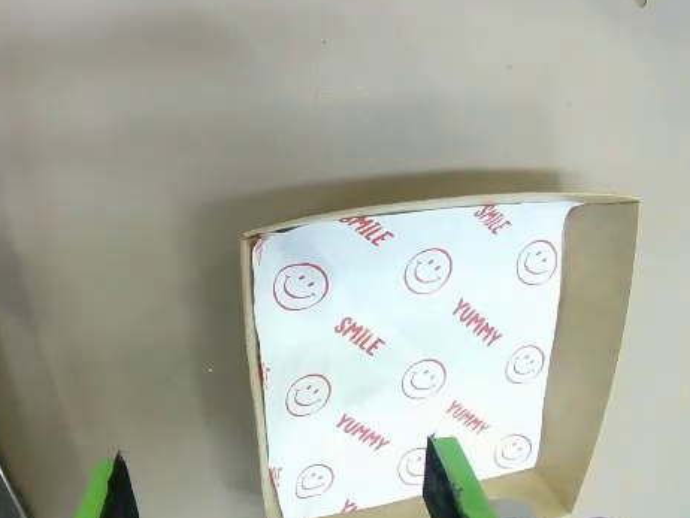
Question: Which has more distance from the camera: pixel [300, 409] or pixel [420, 6]? Format: JSON
Answer: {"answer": "pixel [300, 409]"}

Question: What's the depth of pixel [100, 351] in this frame? Report lengths in mm. Format: JSON
Answer: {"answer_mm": 174}

Question: How far is pixel [27, 221] from me, looking through this camera? Report lengths in mm. Format: JSON
Answer: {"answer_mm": 154}

